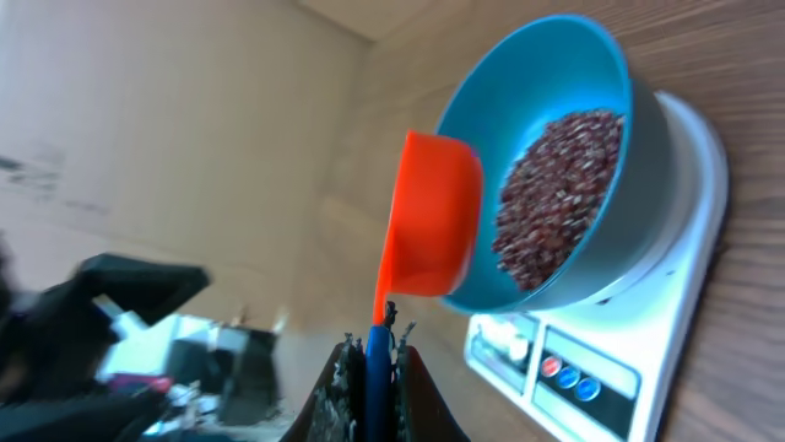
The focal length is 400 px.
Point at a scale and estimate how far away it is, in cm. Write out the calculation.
Location: (579, 360)
Edges: (531, 416), (728, 178)
Apparent size = √((728 − 531)² + (416 − 178)²) = 309 px
Physical size ≈ 18.2 cm
Depth = focal length × physical size ÷ apparent size = 400 × 18.2 ÷ 309 = 23.6 cm
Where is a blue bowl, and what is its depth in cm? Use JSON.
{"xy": [552, 73], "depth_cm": 25.3}
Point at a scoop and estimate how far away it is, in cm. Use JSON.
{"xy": [437, 195], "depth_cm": 12.9}
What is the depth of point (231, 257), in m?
0.981
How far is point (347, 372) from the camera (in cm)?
7.5
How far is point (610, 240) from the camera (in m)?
0.164
